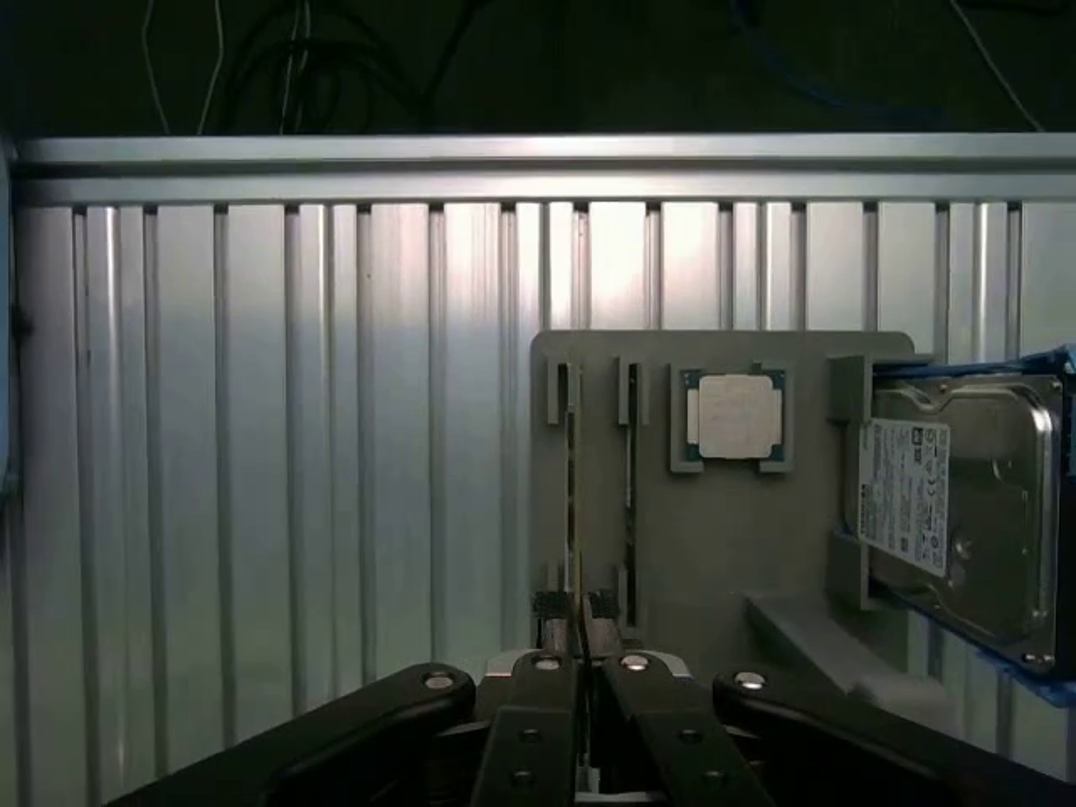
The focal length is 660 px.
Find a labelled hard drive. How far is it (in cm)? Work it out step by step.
Location: (965, 454)
Edge pixels: (961, 368), (968, 637)
Apparent size = sqrt((968 - 961)^2 + (637 - 368)^2) = 269 px
Physical size: about 10.4 cm
Distance from the camera = focal length * physical size / apparent size = 660 * 10.4 / 269 = 25.5 cm
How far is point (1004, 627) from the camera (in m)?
0.229
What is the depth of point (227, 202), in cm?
36.5
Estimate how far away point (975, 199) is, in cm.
36.1
